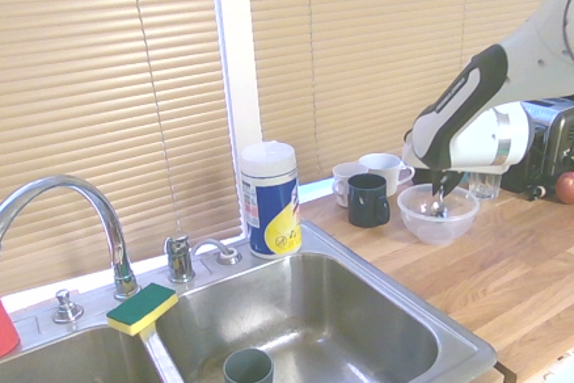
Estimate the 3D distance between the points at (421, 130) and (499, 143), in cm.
11.5
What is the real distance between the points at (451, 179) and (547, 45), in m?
0.48
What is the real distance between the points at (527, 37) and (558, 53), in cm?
4.5
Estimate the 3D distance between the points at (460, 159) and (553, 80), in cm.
20.9
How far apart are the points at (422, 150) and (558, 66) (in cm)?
24.9
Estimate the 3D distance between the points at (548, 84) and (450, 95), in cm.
13.9
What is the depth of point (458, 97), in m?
0.69
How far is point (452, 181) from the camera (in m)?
1.02
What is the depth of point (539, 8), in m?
0.58
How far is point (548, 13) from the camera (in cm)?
55.2
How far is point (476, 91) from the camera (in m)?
0.65
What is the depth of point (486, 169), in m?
0.97
